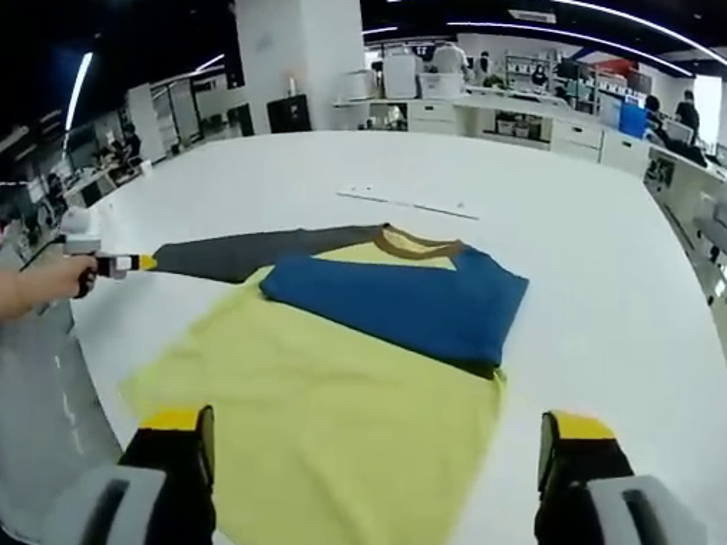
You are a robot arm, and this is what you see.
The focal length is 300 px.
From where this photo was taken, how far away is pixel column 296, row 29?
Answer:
2.06 meters
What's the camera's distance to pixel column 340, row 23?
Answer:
2.33 meters
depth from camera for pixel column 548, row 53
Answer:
4.15 meters
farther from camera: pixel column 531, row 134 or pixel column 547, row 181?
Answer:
Pixel column 531, row 134
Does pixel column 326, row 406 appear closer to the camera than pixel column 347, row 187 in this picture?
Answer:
Yes
